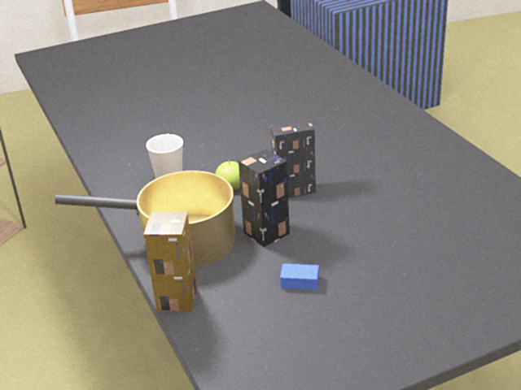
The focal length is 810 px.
Q: Please give distance of the block at (299, 276) from pixel (165, 152). A rough figure will do.
A: 0.5m
Q: Depth of the cup at (165, 154) from the viewer? A rough figure will do.
A: 1.8m
Q: Please report the distance between the lens and the block at (299, 276). A rough figure will do.
A: 1.6m
Q: Pixel (165, 152) or pixel (37, 124), farther from camera?
A: Pixel (37, 124)
Q: Looking at this photo, what's the depth of the box at (297, 155)? A rough figure will do.
A: 1.8m
Q: Please identify which of pixel (185, 60) and pixel (177, 249) is nearest the camera.
A: Pixel (177, 249)
